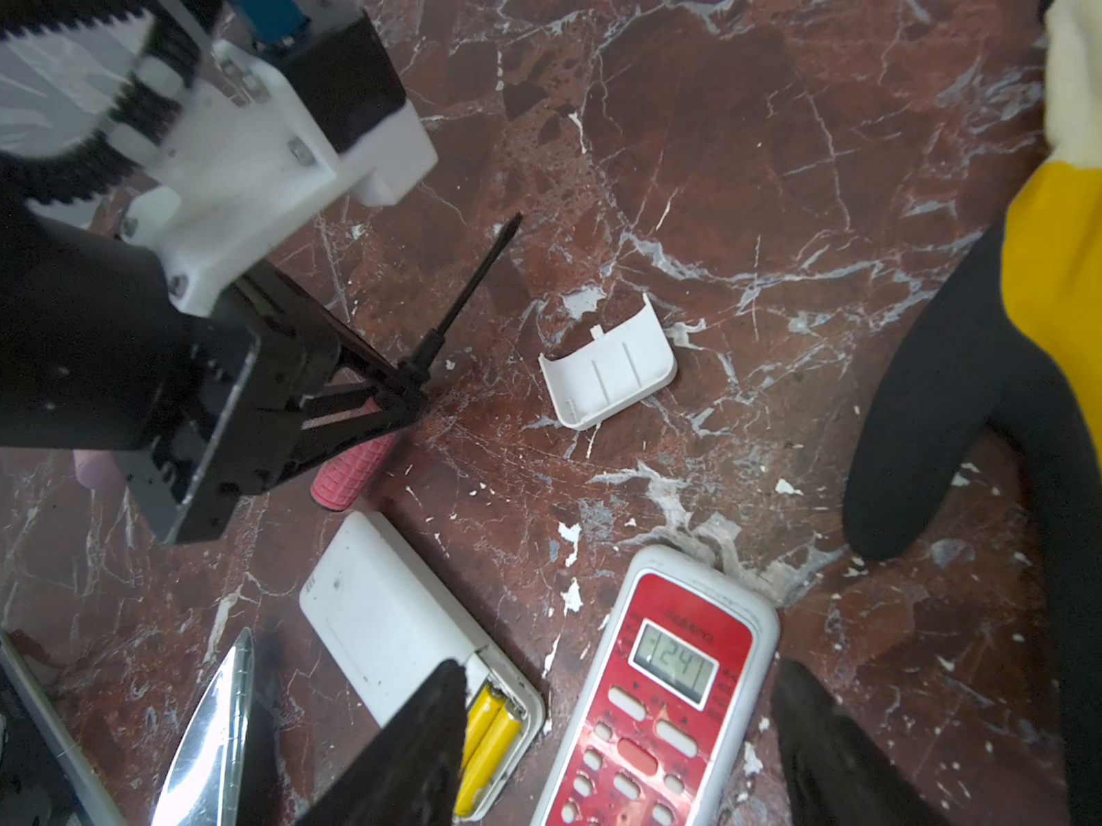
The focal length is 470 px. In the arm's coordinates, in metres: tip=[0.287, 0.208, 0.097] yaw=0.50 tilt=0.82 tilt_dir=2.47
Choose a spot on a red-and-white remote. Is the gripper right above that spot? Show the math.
Red-and-white remote: pixel (657, 687)
Where the gripper would land: (690, 630)
Offset right in the picture ~ -0.013 m
Offset up in the picture ~ -0.017 m
Picture right, in the arm's axes = (cos(yaw), sin(yaw)) = (cos(0.50), sin(0.50)) = (0.878, 0.479)
Picture up, in the arm's axes = (-sin(yaw), cos(yaw)) = (-0.479, 0.878)
Move = offset right * picture right + offset up * picture up = -0.013 * (0.878, 0.479) + (-0.017) * (-0.479, 0.878) = (-0.003, -0.021) m
Target = tip + move = (0.287, 0.208) + (-0.003, -0.021) = (0.284, 0.187) m
Distance to move = sqrt((-0.003)**2 + (-0.021)**2) = 0.021 m
Lined up (within 0.02 m)? 0.021 >= 0.02, so no
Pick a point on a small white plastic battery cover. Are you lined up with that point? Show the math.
Small white plastic battery cover: pixel (607, 372)
Where the gripper would land: (690, 630)
Offset right in the picture ~ -0.035 m
Offset up in the picture ~ 0.095 m
Picture right, in the arm's axes = (cos(yaw), sin(yaw)) = (cos(0.50), sin(0.50)) = (0.878, 0.479)
Picture up, in the arm's axes = (-sin(yaw), cos(yaw)) = (-0.479, 0.878)
Move = offset right * picture right + offset up * picture up = -0.035 * (0.878, 0.479) + 0.095 * (-0.479, 0.878) = (-0.076, 0.067) m
Target = tip + move = (0.287, 0.208) + (-0.076, 0.067) = (0.211, 0.275) m
Distance to move = sqrt((-0.076)**2 + 0.067**2) = 0.101 m
Lined up (within 0.02 m)? 0.101 >= 0.02, so no
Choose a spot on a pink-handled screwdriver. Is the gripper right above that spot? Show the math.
Pink-handled screwdriver: pixel (349, 472)
Where the gripper would land: (690, 630)
Offset right in the picture ~ -0.161 m
Offset up in the picture ~ 0.060 m
Picture right, in the arm's axes = (cos(yaw), sin(yaw)) = (cos(0.50), sin(0.50)) = (0.878, 0.479)
Picture up, in the arm's axes = (-sin(yaw), cos(yaw)) = (-0.479, 0.878)
Move = offset right * picture right + offset up * picture up = -0.161 * (0.878, 0.479) + 0.060 * (-0.479, 0.878) = (-0.170, -0.024) m
Target = tip + move = (0.287, 0.208) + (-0.170, -0.024) = (0.117, 0.184) m
Distance to move = sqrt((-0.170)**2 + (-0.024)**2) = 0.172 m
Lined up (within 0.02 m)? 0.172 >= 0.02, so no
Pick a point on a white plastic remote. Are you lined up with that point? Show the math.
White plastic remote: pixel (392, 628)
Where the gripper would land: (690, 630)
Offset right in the picture ~ -0.130 m
Offset up in the picture ~ -0.004 m
Picture right, in the arm's axes = (cos(yaw), sin(yaw)) = (cos(0.50), sin(0.50)) = (0.878, 0.479)
Picture up, in the arm's axes = (-sin(yaw), cos(yaw)) = (-0.479, 0.878)
Move = offset right * picture right + offset up * picture up = -0.130 * (0.878, 0.479) + (-0.004) * (-0.479, 0.878) = (-0.112, -0.066) m
Target = tip + move = (0.287, 0.208) + (-0.112, -0.066) = (0.175, 0.142) m
Distance to move = sqrt((-0.112)**2 + (-0.066)**2) = 0.130 m
Lined up (within 0.02 m)? 0.130 >= 0.02, so no
